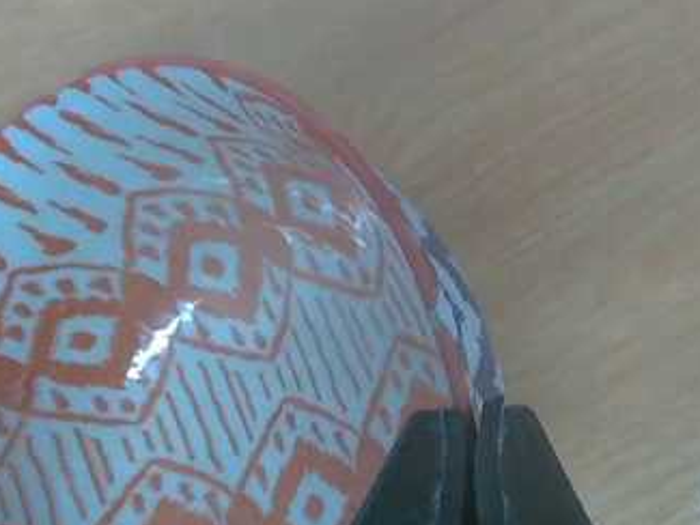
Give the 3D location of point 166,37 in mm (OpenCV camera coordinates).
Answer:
(-66, -82, 310)

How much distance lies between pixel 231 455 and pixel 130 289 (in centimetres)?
3.5

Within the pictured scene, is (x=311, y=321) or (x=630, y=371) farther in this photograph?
(x=630, y=371)

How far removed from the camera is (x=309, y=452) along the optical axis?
0.150 m

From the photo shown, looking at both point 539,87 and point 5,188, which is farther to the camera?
point 539,87

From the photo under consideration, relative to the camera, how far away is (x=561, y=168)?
0.878ft

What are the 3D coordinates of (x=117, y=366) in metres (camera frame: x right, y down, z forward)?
(-0.042, 0.019, 0.166)

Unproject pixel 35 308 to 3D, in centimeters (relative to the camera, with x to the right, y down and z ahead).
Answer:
(-5.6, 0.8, 16.4)

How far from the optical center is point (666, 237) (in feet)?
0.838

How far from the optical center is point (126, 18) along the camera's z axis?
0.316 metres

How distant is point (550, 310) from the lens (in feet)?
0.849

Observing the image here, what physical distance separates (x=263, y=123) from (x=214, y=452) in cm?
6.1

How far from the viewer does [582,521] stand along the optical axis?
0.067m

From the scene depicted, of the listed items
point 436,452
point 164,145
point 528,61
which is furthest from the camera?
point 528,61

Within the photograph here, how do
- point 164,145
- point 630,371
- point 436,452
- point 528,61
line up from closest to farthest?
point 436,452, point 164,145, point 630,371, point 528,61

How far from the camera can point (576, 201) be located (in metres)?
0.264

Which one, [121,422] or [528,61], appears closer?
[121,422]

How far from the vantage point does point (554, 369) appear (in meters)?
0.255

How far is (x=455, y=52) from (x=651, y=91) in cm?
6.8

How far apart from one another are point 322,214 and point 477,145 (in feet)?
0.478

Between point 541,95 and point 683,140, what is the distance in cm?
4.9

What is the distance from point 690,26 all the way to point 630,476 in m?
0.147

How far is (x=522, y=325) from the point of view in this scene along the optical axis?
260mm
